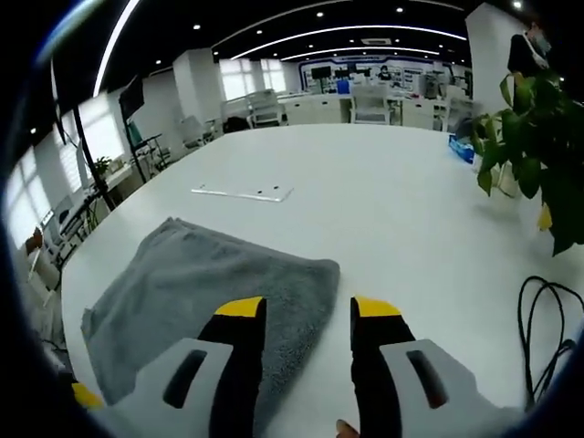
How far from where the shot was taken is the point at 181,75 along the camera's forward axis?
2.957 metres

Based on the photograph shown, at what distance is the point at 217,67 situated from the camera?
3.978 metres

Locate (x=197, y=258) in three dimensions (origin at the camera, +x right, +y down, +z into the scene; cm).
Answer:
(-15.7, 6.9, 25.4)

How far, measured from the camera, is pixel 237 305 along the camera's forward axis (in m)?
0.089

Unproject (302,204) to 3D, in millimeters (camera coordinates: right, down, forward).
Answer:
(1, -14, 325)

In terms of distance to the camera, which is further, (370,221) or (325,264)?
(370,221)

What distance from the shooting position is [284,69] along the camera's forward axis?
559.7 cm

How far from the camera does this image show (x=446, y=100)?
1624 millimetres

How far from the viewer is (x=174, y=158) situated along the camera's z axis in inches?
101.48

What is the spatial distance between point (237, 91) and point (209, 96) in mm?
1572

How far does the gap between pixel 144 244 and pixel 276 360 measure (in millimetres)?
354

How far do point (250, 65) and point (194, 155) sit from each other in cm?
621.7

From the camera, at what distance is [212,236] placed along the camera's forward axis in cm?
29.1

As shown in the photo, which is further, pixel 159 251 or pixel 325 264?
pixel 159 251

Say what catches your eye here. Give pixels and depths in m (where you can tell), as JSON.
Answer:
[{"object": "green leafy plant", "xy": [537, 147]}, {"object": "flat white strip", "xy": [242, 192], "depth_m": 0.398}]

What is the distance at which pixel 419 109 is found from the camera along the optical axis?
177.7cm

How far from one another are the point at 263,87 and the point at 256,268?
271.04 inches
